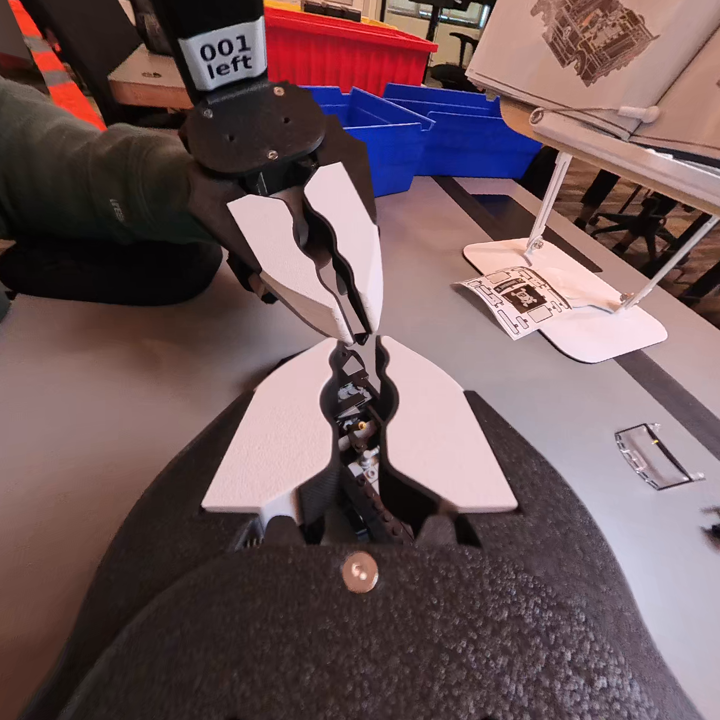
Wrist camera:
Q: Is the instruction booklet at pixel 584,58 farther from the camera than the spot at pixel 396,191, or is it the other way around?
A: the spot at pixel 396,191
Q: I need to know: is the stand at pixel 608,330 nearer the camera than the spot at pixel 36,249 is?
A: no
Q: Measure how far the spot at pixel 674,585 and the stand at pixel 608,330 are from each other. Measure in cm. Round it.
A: 25 cm
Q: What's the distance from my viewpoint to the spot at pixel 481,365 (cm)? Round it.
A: 29 cm
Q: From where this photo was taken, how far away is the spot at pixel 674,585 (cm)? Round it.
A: 19 cm
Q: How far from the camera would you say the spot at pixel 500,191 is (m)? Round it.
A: 0.60 m
